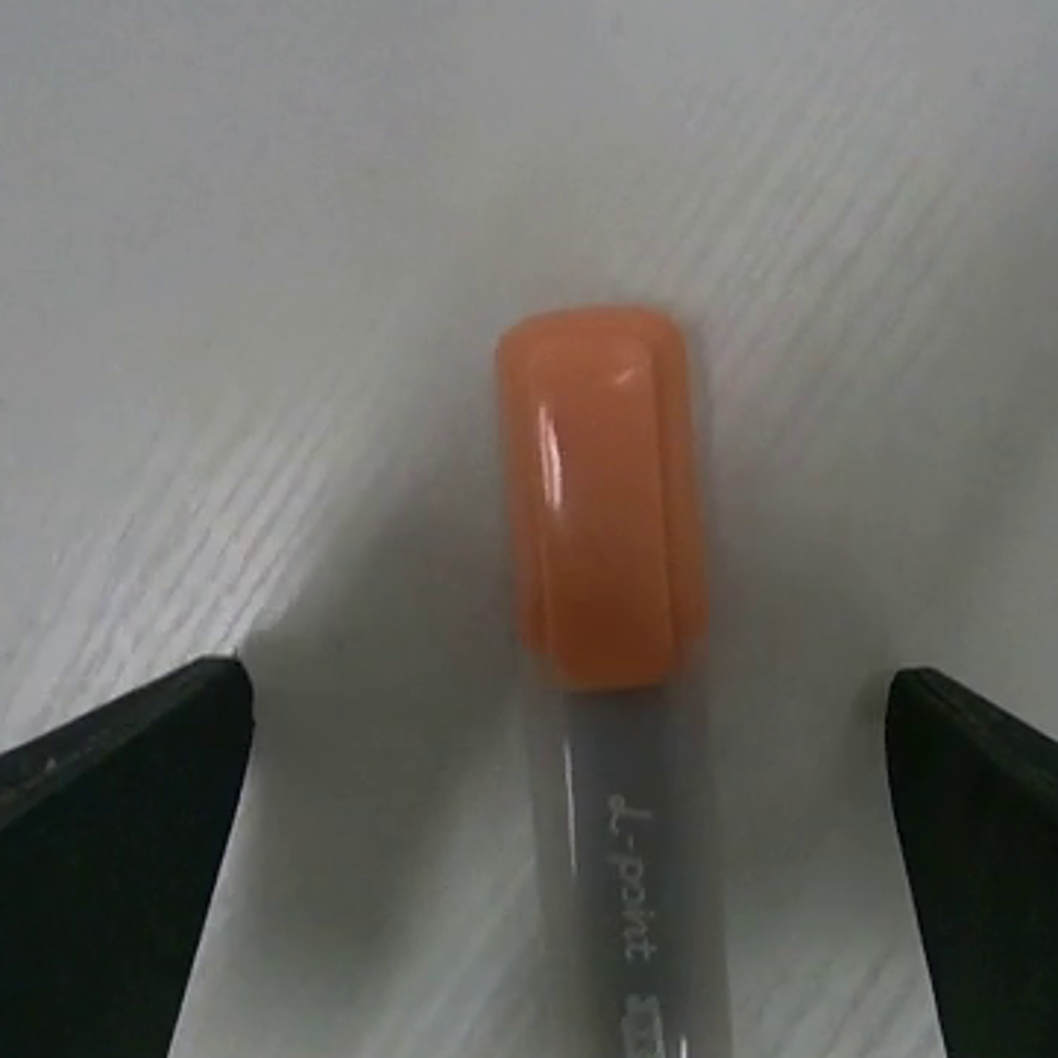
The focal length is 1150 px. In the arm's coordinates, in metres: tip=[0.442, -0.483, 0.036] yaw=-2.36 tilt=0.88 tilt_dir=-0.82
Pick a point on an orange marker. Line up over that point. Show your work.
Orange marker: pixel (611, 801)
Where the gripper would land: (561, 684)
Error right in the image ≈ 0.006 m
Error up in the image ≈ -0.015 m
Image right, in the arm's axes = (cos(yaw), sin(yaw)) = (cos(-2.36), sin(-2.36)) = (-0.710, -0.704)
Image up, in the arm's axes = (-sin(yaw), cos(yaw)) = (0.704, -0.710)
Move = error right × image right + error up × image up = 0.006 × (-0.710, -0.704) + (-0.015) × (0.704, -0.710) = (-0.015, 0.006) m
Goal = tip + move = (0.442, -0.483) + (-0.015, 0.006) = (0.427, -0.477) m
Distance to move = √((-0.015)² + 0.006²) = 0.016 m
Lined up already (within 0.02 m)? 0.016 < 0.02, so yes
